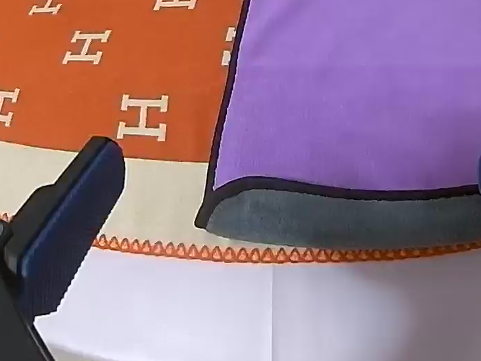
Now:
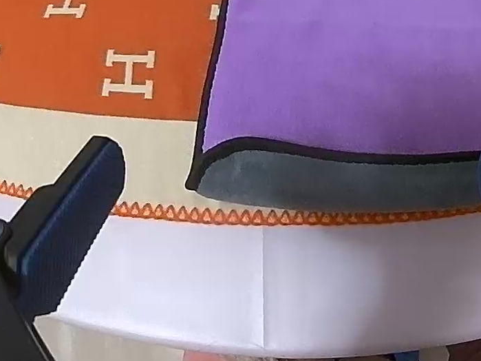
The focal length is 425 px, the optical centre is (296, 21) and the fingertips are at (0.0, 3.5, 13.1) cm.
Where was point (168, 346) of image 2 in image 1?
out of view
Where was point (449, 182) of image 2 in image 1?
[464, 216]
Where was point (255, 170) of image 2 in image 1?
[265, 208]
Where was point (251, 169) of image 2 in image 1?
[261, 207]
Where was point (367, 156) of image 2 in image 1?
[378, 193]
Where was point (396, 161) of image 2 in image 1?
[408, 197]
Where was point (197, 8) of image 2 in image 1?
[210, 54]
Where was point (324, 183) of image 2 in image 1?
[335, 220]
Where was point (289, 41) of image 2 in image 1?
[302, 84]
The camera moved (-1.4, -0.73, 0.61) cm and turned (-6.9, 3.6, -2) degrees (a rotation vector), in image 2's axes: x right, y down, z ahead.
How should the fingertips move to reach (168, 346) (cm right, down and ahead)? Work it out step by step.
In image 1: out of view, so can't triangulate
Depth ≈ 22.0 cm
Right of the camera ≈ -8.8 cm
Down from the camera ≈ 22.5 cm
Offset = (right, down, depth) − fingertips = (-8.8, 22.5, 22.0) − (0.0, 3.5, 13.1) = (-8.8, 19.0, 8.9) cm
Between the fingers? no
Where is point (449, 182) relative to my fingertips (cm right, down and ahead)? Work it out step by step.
In image 1: (464, 216)
Lens distortion: too large to triangulate
Depth ≈ 27.1 cm
Right of the camera ≈ 10.8 cm
Down from the camera ≈ 11.4 cm
Offset = (right, down, depth) − fingertips = (10.8, 11.4, 27.1) − (0.0, 3.5, 13.1) = (10.8, 7.9, 14.0) cm
Between the fingers? no
